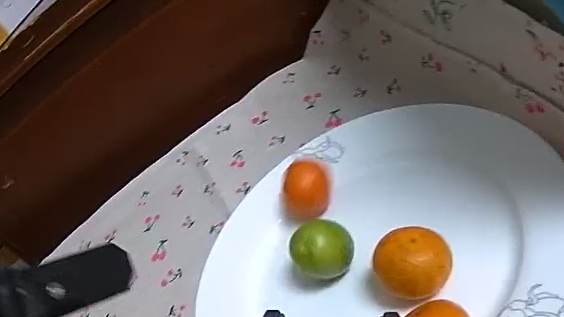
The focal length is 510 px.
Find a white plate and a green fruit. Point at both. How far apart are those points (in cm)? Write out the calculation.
White plate: at (464, 172), depth ≈ 26.2 cm
Green fruit: at (320, 245), depth ≈ 24.7 cm
Difference in the image plane ≈ 8.4 cm
Depth difference = 26.2 - 24.7 = 1.5 cm
Distance = √(difference in the image plane² + depth difference²) = √(8.4² + 1.5²) = 8.5 cm
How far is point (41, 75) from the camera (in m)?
0.368
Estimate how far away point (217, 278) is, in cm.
28.6
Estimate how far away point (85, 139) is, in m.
0.419
